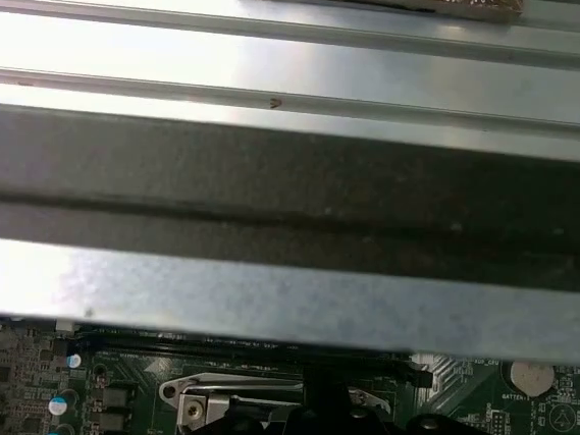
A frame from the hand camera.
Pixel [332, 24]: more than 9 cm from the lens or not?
Yes.
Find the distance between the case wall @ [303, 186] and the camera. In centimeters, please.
3.5 cm.
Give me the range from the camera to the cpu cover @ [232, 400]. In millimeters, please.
173 mm.
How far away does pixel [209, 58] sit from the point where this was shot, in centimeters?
22.0 cm.
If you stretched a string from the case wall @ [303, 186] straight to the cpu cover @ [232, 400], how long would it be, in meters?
0.162 m.
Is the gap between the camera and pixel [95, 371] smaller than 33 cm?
Yes.
